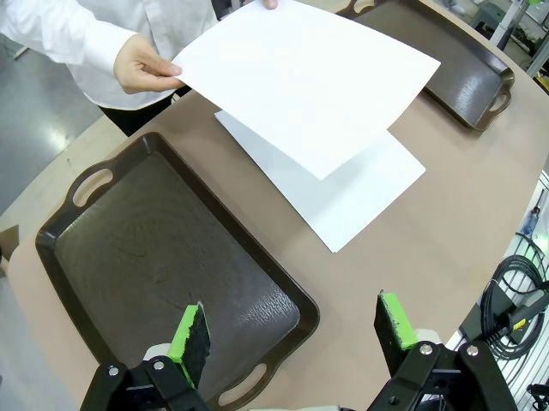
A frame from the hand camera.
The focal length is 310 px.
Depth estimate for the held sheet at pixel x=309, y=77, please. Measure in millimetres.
321mm.

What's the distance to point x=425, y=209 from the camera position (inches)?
17.5in.

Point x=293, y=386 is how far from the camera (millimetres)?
Roughly 365mm from the viewpoint.

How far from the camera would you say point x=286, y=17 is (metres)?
It's roughly 0.366m from the lens.

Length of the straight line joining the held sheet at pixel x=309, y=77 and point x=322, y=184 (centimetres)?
Looks like 17.9cm.

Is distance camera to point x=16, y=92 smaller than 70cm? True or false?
False

